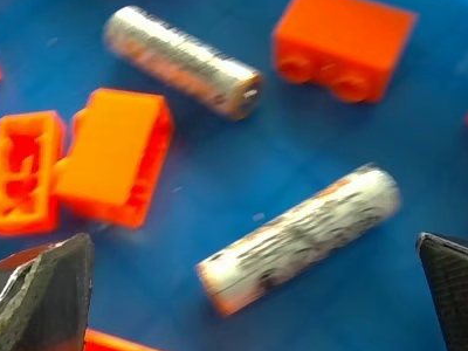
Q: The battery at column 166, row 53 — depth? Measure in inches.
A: Approximately 5.2 inches.
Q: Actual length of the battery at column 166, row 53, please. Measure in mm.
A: 50 millimetres.
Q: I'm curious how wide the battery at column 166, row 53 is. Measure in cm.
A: Close to 1.5 centimetres.
